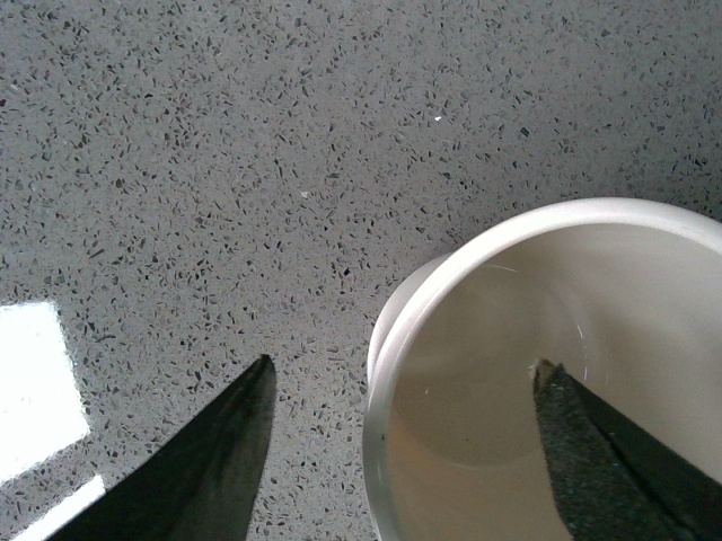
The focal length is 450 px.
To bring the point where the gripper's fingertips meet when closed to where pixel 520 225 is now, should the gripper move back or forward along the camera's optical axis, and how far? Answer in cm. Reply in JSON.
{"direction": "back", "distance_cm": 1.8}

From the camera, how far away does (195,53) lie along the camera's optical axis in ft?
0.556

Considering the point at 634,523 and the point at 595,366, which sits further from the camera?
the point at 595,366

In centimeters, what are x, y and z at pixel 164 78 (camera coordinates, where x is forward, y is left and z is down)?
(16.9, 7.4, -7.5)

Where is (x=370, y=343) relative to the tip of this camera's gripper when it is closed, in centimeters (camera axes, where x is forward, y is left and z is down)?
(6.7, 0.5, 0.3)

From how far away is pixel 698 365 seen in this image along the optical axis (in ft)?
0.392

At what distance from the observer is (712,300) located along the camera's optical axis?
0.103 metres

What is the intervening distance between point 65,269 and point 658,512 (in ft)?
0.609

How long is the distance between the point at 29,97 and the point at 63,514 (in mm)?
155

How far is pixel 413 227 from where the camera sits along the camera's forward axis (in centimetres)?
17.2

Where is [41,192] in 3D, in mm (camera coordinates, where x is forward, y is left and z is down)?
(166, 119, -32)

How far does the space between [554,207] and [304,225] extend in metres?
0.103

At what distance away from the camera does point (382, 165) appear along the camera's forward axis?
171 millimetres

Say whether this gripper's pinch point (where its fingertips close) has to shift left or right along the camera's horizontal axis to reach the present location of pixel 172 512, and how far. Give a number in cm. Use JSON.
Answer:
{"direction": "left", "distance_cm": 3.4}

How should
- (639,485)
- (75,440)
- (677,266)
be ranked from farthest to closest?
(75,440), (677,266), (639,485)

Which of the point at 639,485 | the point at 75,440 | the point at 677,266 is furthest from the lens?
the point at 75,440

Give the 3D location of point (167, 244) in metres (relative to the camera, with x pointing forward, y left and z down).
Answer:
(0.167, 0.071, -0.012)

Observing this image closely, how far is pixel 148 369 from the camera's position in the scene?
0.166m

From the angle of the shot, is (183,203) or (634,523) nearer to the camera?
(634,523)

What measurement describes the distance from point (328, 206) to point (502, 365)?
9.0 cm

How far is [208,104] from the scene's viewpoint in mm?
169

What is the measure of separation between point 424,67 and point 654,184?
104 mm

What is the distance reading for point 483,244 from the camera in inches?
3.31

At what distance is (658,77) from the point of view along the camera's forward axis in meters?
0.181

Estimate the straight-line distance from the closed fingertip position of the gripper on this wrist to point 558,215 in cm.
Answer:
4.7

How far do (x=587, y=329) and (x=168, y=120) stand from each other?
0.576ft

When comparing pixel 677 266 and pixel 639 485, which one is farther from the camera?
pixel 677 266
